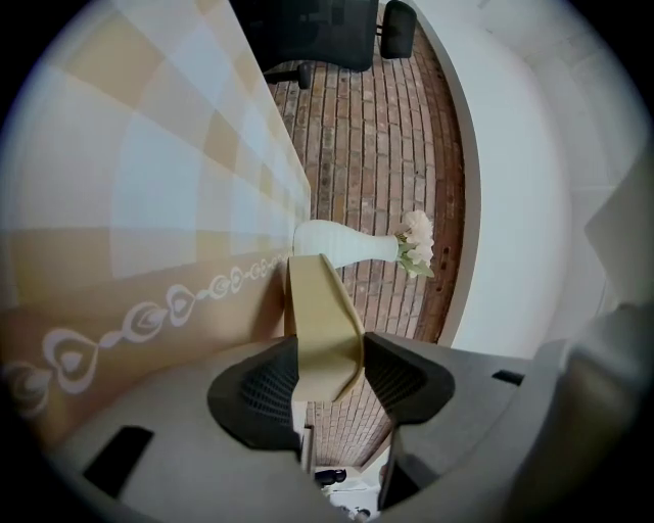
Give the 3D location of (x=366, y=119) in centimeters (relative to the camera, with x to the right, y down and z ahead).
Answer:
(17.5, -64.1, 54.4)

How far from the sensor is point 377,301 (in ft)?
2.272

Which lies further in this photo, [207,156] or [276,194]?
[276,194]

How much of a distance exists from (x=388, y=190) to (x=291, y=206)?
51.8 centimetres

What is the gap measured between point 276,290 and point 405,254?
0.252 meters

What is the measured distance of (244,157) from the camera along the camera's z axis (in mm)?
100

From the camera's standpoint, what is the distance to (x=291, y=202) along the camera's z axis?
0.255 metres

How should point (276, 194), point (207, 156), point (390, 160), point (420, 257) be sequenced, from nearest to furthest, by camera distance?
point (207, 156), point (276, 194), point (420, 257), point (390, 160)

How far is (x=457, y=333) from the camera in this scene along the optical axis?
1.881 feet

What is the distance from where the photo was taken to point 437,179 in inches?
23.14

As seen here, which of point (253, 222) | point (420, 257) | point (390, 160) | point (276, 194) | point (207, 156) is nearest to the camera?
point (207, 156)

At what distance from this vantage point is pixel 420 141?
1.826 ft

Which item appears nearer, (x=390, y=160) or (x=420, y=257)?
(x=420, y=257)

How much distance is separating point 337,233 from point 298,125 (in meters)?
0.629

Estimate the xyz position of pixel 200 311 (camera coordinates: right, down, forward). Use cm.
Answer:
(-7.1, 2.9, 7.0)

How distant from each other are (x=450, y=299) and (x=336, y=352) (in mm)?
901

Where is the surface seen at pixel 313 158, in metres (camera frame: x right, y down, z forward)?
(-0.061, -0.428, 0.581)

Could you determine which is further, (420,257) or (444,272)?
(444,272)

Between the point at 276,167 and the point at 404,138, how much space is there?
723mm

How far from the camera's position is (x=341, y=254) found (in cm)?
30.1

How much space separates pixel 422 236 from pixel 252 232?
290 mm

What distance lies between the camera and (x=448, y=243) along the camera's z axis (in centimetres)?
64.1

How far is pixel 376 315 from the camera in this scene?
706mm
